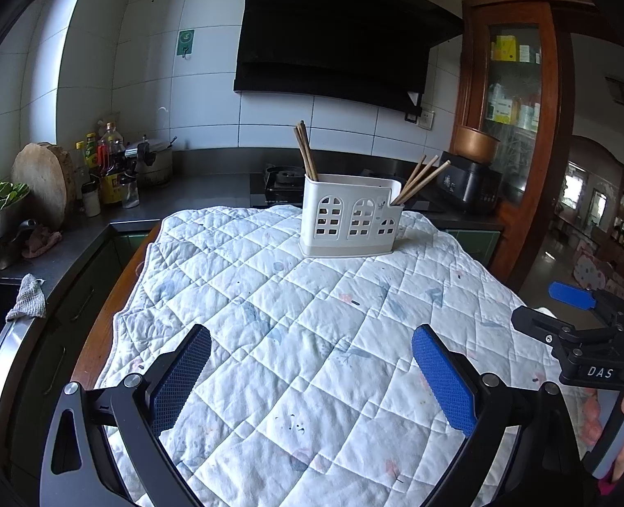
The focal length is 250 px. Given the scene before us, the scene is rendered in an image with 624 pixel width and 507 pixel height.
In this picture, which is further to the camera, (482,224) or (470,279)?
(482,224)

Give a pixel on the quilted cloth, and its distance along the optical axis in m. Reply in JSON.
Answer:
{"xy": [300, 326], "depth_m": 0.316}

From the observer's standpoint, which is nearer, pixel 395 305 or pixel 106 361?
pixel 106 361

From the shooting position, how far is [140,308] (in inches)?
11.86

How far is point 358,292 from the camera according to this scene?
0.393 meters

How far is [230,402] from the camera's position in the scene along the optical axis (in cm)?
21.3

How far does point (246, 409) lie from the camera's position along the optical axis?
209mm

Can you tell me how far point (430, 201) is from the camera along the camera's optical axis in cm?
101.0

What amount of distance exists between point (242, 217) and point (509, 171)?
129.0 centimetres

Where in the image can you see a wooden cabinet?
(513, 113)

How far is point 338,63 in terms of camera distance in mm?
862

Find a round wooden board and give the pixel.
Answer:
(42, 183)

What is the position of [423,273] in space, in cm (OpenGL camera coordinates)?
(21.8, -3.9, -46.1)

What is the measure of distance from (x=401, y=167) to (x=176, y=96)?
1186mm

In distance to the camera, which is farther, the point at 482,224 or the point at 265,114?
the point at 265,114

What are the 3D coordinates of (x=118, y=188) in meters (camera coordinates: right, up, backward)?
(-0.638, 0.215, -0.633)

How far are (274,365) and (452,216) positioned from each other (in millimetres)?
924

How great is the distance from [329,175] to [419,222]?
369 millimetres

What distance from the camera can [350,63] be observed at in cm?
86.8

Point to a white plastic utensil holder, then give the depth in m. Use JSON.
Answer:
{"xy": [351, 218], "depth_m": 0.445}

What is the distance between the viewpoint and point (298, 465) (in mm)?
163
